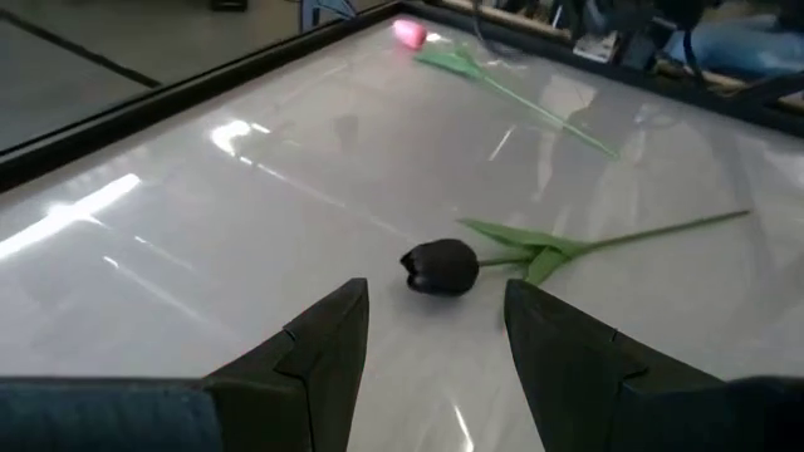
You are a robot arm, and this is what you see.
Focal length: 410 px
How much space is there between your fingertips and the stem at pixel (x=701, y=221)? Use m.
0.356
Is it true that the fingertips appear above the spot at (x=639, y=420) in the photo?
yes
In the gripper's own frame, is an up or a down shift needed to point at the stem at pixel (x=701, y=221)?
down
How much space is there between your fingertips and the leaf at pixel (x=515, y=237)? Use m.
0.197
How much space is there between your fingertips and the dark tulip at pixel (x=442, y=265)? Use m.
0.132
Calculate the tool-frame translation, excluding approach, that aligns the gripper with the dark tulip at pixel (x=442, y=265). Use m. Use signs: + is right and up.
(0.012, -0.047)
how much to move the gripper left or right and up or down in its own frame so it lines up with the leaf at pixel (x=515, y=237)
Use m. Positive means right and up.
(0.069, -0.050)
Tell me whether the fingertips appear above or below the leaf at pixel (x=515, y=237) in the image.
below
